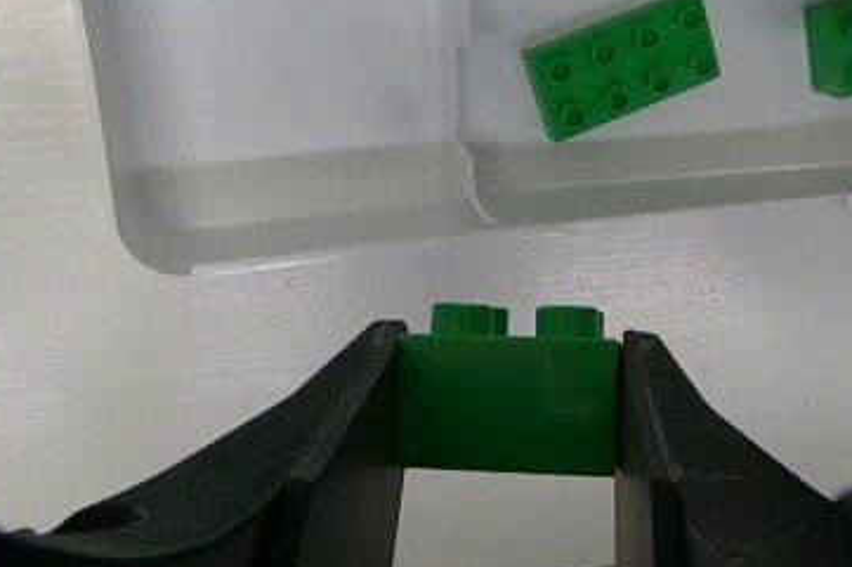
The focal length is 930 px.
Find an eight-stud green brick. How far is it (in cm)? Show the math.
Position in the image: (626, 64)
Edges: (535, 99), (708, 30)
Apparent size = √((708 − 535)² + (99 − 30)²) = 186 px
Actual size ≈ 6.5 cm
Depth = focal length × actual size ÷ apparent size = 930 × 6.5 ÷ 186 = 32.5 cm
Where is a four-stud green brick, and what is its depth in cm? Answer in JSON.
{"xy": [848, 53], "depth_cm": 32.3}
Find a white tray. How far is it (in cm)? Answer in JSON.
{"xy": [289, 209], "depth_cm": 30.3}
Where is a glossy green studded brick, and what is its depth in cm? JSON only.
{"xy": [506, 412], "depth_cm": 13.1}
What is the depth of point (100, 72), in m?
0.260
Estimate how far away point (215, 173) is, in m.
0.293
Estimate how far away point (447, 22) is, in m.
0.298
